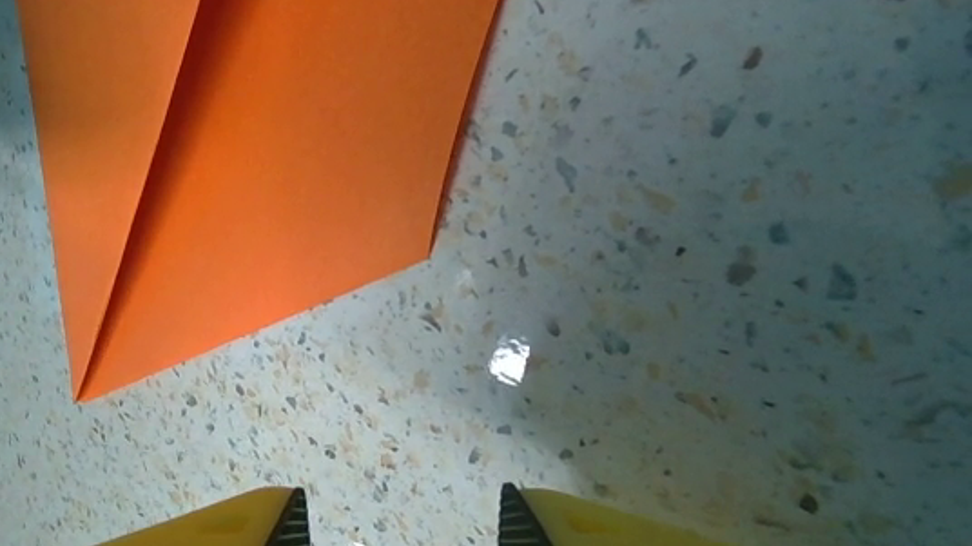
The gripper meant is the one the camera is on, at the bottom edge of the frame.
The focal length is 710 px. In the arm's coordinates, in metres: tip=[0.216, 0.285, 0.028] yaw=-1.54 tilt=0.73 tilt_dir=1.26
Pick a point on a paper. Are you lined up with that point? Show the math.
Paper: pixel (283, 71)
Going straight down, the gripper lands at: (492, 461)
Offset right in the picture ≈ -0.038 m
Offset up in the picture ≈ 0.058 m
Picture right, in the arm's axes = (cos(yaw), sin(yaw)) = (cos(-1.54), sin(-1.54)) = (0.031, -1.000)
Picture up, in the arm's axes = (-sin(yaw), cos(yaw)) = (1.000, 0.031)
Move = offset right * picture right + offset up * picture up = -0.038 * (0.031, -1.000) + 0.058 * (1.000, 0.031) = (0.057, 0.040) m
Target = tip + move = (0.216, 0.285) + (0.057, 0.040) = (0.273, 0.325) m
Length of the move = sqrt(0.057^2 + 0.040^2) = 0.070 m
Lined up (within 0.02 m)? 0.070 >= 0.02, so no
